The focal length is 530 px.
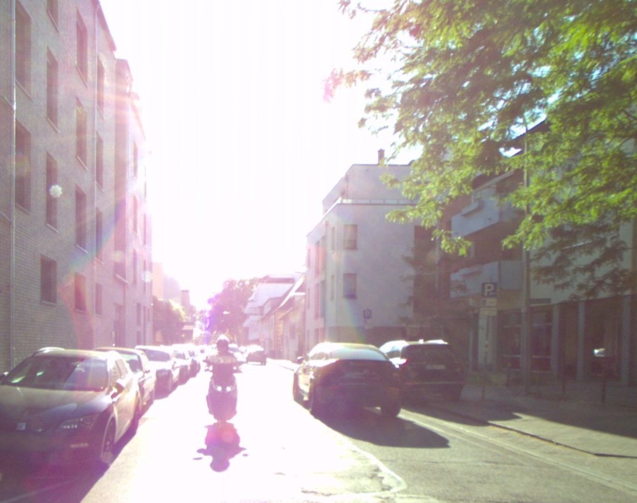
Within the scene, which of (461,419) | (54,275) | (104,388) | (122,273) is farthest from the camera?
(122,273)

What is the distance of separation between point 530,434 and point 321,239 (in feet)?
92.3

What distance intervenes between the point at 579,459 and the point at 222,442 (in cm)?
578

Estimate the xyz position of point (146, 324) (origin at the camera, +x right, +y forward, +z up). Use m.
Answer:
(-10.96, 32.06, -4.41)

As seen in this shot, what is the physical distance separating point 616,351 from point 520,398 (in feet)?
22.1

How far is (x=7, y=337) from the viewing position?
35.4 ft

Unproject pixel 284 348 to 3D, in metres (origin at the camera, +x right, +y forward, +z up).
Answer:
(-4.64, 64.73, -11.66)

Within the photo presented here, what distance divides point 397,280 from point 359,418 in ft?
79.1

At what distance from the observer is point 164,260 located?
1847 inches

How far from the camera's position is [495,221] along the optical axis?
82.5 feet

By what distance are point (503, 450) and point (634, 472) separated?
2105 mm

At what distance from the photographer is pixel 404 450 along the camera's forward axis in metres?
9.25

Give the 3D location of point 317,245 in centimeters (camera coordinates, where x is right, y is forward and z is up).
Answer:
(-53, 3985, 35)

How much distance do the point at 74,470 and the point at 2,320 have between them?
6.98 meters

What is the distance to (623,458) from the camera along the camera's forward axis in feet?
29.6

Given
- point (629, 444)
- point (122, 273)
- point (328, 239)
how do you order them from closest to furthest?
point (629, 444) → point (122, 273) → point (328, 239)

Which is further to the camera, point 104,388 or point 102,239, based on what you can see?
point 102,239

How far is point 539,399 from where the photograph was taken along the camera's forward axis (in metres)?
16.4

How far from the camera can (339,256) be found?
33.4 metres

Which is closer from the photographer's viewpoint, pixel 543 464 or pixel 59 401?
pixel 59 401

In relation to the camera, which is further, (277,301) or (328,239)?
(277,301)

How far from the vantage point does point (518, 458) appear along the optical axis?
9.26 metres

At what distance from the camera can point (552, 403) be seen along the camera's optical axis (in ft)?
56.0
